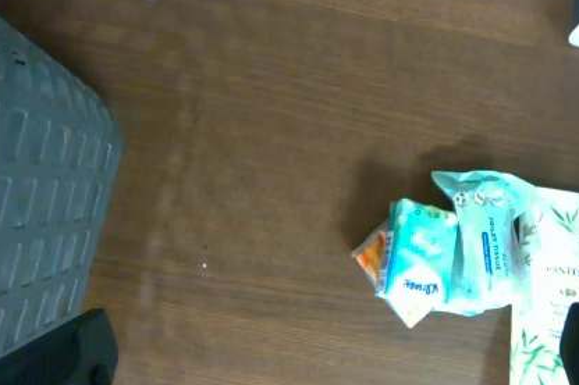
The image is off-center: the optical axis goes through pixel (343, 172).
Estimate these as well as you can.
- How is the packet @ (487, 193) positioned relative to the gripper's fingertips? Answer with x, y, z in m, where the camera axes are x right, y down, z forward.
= (0.116, -0.016, 0.259)
